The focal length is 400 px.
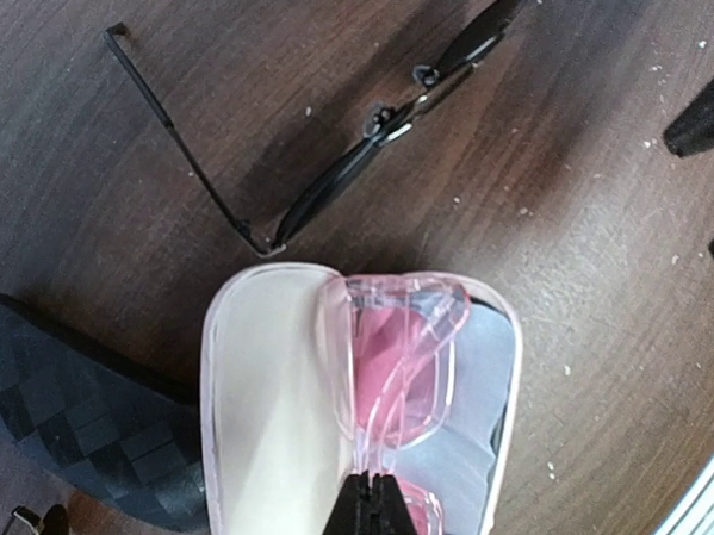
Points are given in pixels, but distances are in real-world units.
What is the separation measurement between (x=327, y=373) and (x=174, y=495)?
0.256 feet

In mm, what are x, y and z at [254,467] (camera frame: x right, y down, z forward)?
(-34, 66, 119)

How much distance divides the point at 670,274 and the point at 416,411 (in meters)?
0.153

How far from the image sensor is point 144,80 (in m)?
0.153

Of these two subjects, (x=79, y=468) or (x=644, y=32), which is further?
(x=644, y=32)

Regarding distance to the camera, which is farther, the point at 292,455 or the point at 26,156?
the point at 26,156

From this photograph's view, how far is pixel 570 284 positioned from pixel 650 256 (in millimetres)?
52

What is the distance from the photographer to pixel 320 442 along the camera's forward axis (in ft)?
0.437

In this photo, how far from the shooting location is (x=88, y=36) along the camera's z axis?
0.494 feet

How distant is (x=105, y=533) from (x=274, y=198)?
208 mm

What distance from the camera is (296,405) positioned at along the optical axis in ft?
0.418

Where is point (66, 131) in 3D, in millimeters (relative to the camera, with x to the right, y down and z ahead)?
(-141, -67, 153)

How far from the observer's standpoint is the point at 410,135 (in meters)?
0.158

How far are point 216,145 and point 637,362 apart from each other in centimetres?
22.4

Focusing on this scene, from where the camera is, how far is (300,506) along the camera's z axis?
13.2 cm

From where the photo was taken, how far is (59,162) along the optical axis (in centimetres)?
15.3

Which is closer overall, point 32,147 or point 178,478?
point 178,478

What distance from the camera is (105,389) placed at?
0.128 m

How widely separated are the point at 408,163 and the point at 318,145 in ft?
0.121

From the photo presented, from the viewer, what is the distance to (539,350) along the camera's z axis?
0.163 meters

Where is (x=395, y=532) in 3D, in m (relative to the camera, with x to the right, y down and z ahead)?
(0.007, 0.049, 0.063)
